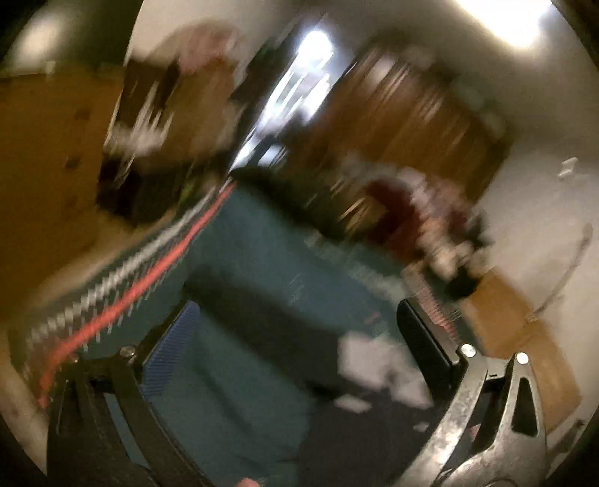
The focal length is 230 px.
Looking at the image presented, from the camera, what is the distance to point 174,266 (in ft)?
1.593

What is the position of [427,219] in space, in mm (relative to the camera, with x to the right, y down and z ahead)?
(1111, -181, 1725)

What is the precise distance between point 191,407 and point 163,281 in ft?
0.900

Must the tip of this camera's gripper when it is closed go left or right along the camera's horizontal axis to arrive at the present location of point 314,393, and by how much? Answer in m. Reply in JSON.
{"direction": "right", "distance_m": 0.040}

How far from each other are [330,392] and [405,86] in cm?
231.8

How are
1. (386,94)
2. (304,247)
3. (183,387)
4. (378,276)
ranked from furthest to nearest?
(386,94) → (378,276) → (304,247) → (183,387)

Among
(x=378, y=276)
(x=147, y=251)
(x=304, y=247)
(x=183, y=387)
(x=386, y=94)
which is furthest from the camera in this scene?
(x=386, y=94)

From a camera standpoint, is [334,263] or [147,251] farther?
[334,263]

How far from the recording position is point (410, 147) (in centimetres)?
185.5

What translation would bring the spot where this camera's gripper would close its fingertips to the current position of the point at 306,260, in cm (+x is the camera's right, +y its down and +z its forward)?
(3.5, 3.7, 68.8)

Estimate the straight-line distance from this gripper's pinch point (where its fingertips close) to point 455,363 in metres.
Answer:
0.092

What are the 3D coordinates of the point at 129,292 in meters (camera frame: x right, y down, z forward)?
(-0.336, 0.104, 0.369)

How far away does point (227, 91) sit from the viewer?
1.412 metres

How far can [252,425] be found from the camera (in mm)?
297

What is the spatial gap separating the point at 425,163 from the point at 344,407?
7.101ft

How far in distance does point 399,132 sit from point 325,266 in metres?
1.684

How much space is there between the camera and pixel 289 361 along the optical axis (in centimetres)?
45.4

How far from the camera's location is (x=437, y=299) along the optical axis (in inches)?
49.71

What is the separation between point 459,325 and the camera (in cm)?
107.2

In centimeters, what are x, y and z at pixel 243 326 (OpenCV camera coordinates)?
(-11.2, 18.5, 46.2)

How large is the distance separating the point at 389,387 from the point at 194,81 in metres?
1.785

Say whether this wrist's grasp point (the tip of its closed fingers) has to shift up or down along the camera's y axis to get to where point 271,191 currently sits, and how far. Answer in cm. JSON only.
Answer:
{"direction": "up", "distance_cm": 25.6}

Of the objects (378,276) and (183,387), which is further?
(378,276)

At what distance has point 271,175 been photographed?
1006 millimetres

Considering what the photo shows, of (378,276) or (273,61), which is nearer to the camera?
(378,276)

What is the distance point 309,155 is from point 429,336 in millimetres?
2118

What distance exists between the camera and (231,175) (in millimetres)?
995
